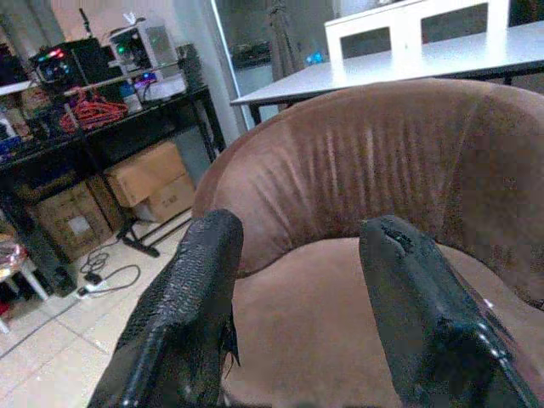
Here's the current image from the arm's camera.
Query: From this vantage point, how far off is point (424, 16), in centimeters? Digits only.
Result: 139.4
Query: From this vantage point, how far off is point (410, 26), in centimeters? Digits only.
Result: 144.3
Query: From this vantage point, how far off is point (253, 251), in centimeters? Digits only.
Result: 90.6
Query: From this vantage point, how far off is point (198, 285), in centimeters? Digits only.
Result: 6.8
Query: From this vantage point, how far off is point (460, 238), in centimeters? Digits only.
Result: 78.9
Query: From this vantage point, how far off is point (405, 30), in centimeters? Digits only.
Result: 145.9
